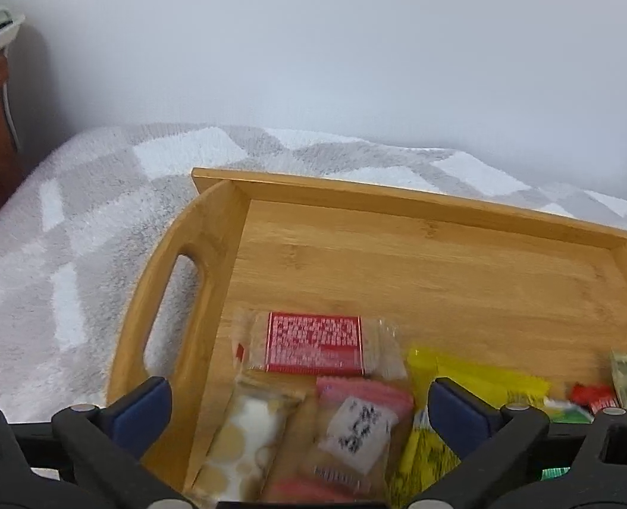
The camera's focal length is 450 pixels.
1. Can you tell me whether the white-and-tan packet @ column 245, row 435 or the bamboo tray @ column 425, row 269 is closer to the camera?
The white-and-tan packet is closer.
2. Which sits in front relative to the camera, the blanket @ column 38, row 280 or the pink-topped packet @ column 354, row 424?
The pink-topped packet, I think.
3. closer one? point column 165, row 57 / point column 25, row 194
Point column 25, row 194, by the look of it.
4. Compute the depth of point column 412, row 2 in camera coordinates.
It's 14.0in away.
